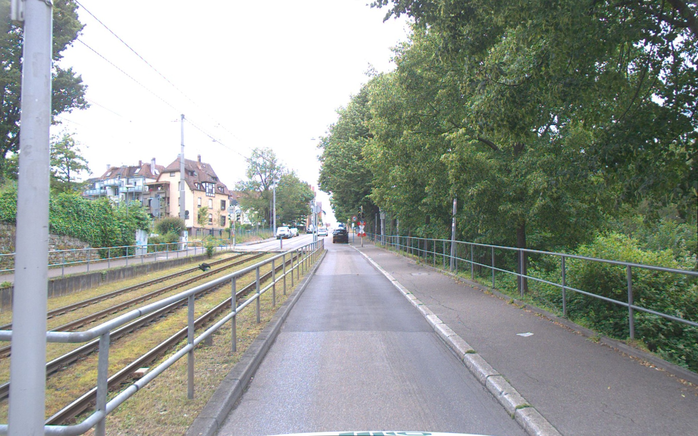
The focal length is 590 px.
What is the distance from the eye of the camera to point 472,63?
24.7 ft

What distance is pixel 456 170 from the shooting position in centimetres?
1185

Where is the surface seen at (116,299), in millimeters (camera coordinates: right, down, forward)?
(-8080, 2744, 19928)

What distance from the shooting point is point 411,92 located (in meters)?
13.9

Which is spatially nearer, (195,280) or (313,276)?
(313,276)

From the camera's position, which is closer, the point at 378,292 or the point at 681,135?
the point at 681,135

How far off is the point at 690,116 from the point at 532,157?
500 centimetres

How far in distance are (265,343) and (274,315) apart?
7.99 feet

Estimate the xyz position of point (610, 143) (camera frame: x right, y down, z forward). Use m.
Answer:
(2.79, -0.74, 6.40)

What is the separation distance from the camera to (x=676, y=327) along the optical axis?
1355 cm

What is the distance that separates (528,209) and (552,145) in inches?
59.3

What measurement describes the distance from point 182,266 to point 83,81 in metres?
11.3

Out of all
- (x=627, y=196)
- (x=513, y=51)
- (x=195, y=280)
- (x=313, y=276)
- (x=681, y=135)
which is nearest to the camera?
(x=513, y=51)

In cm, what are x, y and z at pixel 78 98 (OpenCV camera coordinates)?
(-1532, -616, 3259)

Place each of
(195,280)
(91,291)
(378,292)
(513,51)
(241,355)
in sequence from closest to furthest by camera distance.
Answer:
(513,51)
(241,355)
(378,292)
(91,291)
(195,280)

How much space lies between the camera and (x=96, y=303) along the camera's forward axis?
19.2 meters

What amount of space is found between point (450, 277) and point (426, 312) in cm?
637

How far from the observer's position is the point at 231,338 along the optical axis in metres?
7.79

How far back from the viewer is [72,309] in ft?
57.6

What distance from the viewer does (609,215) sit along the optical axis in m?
13.2

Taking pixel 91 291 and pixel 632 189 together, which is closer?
pixel 632 189

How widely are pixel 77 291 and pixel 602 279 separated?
17495 mm

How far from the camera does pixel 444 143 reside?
13780 millimetres
